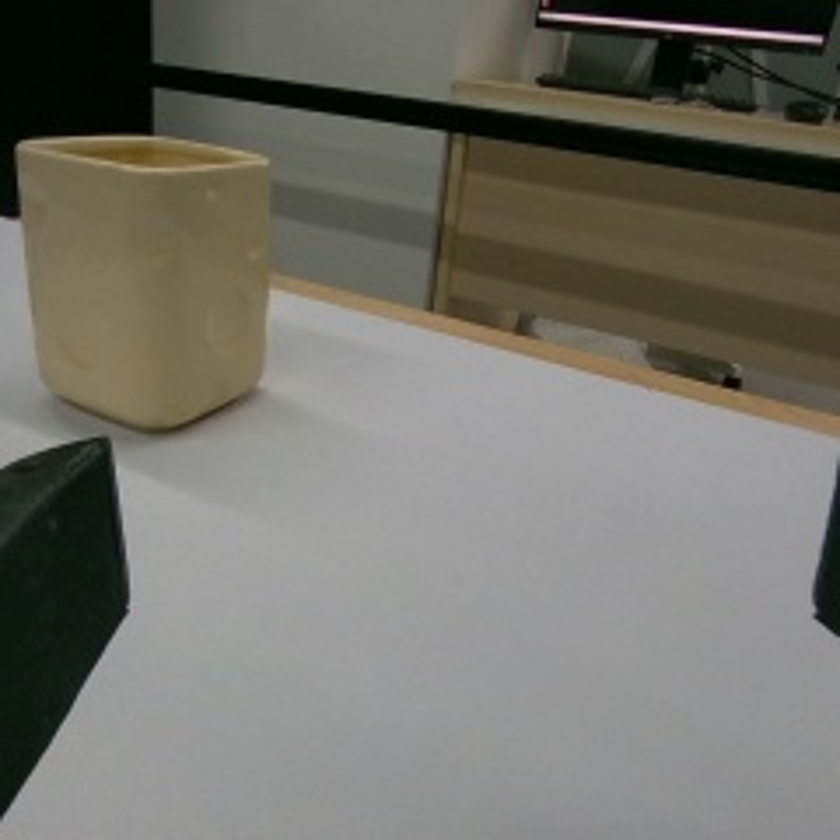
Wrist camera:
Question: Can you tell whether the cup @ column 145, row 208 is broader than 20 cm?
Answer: no

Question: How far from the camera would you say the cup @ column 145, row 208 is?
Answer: 27.4 cm

